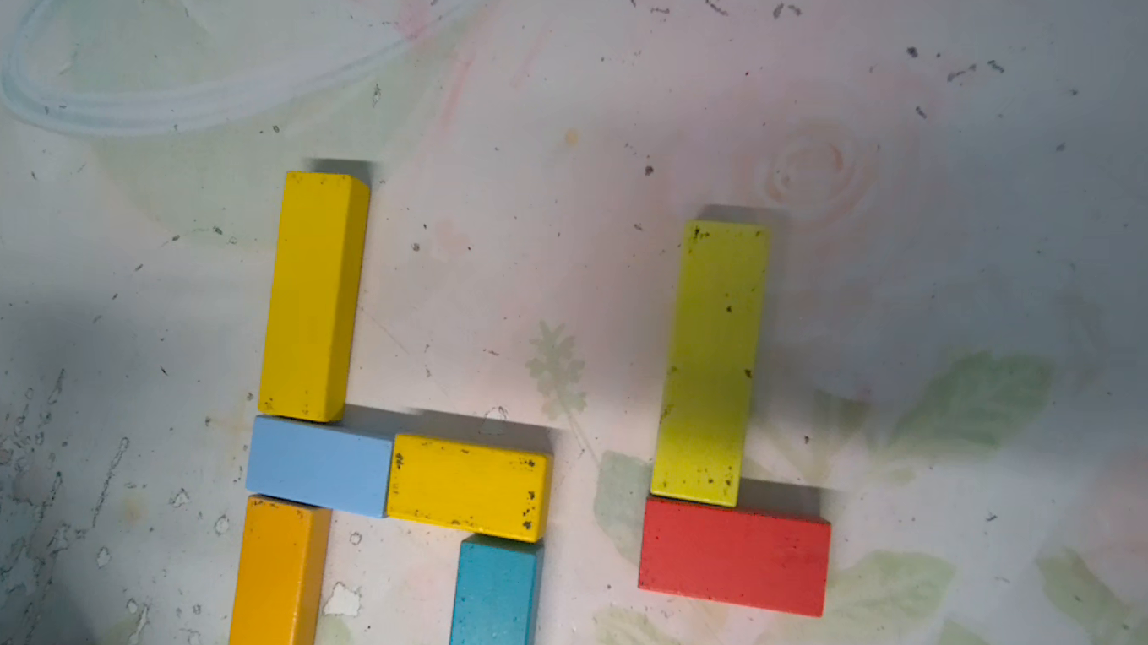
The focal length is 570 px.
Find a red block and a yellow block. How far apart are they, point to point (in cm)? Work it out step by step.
Red block: pixel (725, 554), depth ~ 19.1 cm
Yellow block: pixel (302, 364), depth ~ 22.3 cm
Gap in the image plane ~ 16.7 cm
Depth gap = 22.3 - 19.1 = 3.2 cm
Total distance = sqrt(gap in the image plane**2 + depth gap**2) = sqrt(16.7**2 + 3.2**2) = 17.0 cm
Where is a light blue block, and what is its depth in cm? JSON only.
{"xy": [500, 568], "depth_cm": 20.7}
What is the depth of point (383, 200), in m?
0.23
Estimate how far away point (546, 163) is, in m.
0.22
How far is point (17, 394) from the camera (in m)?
0.27
